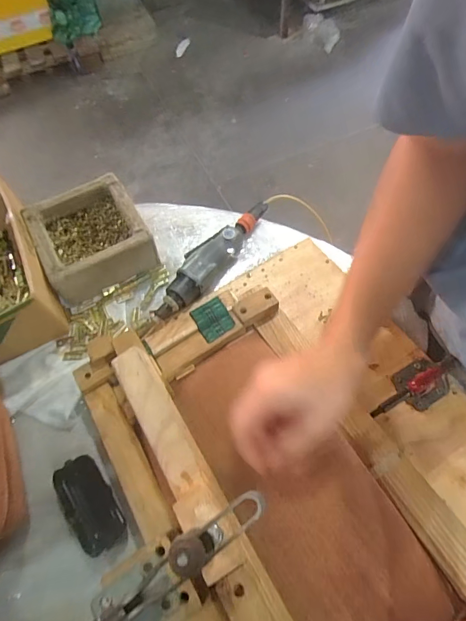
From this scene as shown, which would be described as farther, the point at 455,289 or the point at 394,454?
the point at 394,454

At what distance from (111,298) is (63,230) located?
14.7cm

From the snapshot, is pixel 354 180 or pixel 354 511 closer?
pixel 354 511

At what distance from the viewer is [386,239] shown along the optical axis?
0.357 meters

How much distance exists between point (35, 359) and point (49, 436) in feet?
0.379

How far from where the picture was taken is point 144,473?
43.3cm

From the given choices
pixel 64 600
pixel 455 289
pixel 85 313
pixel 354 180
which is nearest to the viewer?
pixel 455 289

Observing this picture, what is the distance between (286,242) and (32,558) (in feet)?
1.914

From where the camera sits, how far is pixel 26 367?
547 mm

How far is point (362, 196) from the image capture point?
195.2 centimetres

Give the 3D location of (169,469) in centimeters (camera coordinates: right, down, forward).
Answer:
(-6.2, 15.7, 36.9)

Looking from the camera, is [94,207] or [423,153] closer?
[423,153]

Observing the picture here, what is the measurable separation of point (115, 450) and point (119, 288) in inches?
10.64

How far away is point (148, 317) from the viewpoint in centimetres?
59.4

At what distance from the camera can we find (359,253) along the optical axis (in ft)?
1.199

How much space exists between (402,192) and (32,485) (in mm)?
550

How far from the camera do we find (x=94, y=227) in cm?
64.1

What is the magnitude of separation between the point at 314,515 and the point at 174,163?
1.913 m

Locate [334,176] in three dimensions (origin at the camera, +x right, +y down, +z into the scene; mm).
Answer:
(521, -692, 1929)

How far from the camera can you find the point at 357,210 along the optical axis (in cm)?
196.8

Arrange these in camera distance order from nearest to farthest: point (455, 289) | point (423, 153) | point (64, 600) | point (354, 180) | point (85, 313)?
point (423, 153)
point (455, 289)
point (64, 600)
point (85, 313)
point (354, 180)

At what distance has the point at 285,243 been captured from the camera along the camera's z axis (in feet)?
2.226

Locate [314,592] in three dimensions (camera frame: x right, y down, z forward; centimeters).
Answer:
(7.9, 27.5, 36.4)
